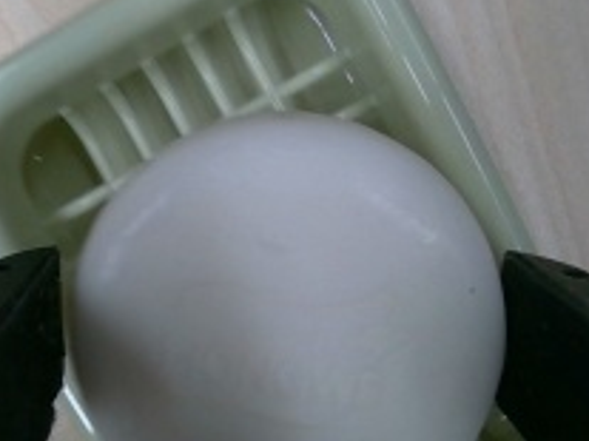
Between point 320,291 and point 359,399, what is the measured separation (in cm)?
1.3

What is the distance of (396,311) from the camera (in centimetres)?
7.1

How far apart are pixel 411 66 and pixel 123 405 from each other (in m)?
0.069

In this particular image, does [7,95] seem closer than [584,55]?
Yes

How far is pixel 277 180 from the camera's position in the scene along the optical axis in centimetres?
7.0

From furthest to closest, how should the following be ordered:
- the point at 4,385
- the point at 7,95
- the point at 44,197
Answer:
the point at 44,197, the point at 7,95, the point at 4,385

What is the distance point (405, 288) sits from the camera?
0.233 ft

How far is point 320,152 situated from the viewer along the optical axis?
71mm

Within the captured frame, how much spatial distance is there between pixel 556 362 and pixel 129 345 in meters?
0.054

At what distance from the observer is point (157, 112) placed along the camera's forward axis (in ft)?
0.409

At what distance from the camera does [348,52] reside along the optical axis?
0.423ft

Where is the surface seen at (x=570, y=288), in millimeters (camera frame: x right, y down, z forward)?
(35, 9, 84)

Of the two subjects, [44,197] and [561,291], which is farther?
[44,197]

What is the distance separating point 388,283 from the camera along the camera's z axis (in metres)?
0.071

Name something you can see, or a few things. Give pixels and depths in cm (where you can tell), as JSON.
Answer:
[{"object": "dish", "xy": [41, 123]}, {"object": "rounded white soap", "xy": [283, 317], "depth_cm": 6.9}]

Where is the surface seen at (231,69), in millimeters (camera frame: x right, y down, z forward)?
(-13, -30, 126)

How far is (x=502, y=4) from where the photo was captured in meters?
0.135
